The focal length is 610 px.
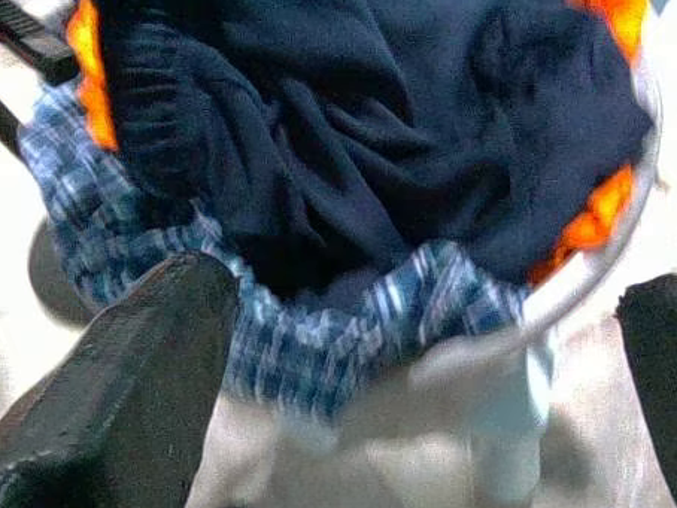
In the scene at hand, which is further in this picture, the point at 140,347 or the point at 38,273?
the point at 38,273

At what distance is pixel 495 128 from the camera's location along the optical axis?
0.973 ft

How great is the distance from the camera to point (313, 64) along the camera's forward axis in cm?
27.0

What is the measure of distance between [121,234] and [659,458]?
0.268m

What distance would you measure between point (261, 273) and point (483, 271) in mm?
103

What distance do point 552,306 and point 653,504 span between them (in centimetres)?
61.6

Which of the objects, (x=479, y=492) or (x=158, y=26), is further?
(x=479, y=492)

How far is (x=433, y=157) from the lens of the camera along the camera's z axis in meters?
0.290

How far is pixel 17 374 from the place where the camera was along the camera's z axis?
38.29 inches

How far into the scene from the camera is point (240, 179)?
27.6cm

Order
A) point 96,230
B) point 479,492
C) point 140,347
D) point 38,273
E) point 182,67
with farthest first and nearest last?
point 38,273 > point 479,492 > point 96,230 > point 182,67 > point 140,347

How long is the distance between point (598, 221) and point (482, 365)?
0.082 m

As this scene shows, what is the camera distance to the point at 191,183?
0.933 ft

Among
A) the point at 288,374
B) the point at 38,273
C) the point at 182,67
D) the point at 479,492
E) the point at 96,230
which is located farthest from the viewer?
the point at 38,273

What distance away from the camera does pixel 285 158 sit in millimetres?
276

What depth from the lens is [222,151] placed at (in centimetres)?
27.5

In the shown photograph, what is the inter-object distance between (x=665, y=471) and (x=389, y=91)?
225mm

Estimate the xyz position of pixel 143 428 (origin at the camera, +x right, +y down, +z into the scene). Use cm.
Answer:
(-2.2, 2.0, 6.8)

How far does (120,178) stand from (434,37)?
0.177m

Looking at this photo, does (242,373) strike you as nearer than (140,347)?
No

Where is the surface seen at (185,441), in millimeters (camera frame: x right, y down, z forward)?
(-21, 26, 84)

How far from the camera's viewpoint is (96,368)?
67mm

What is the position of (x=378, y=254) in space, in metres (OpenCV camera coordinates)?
(0.018, 0.000, 0.273)
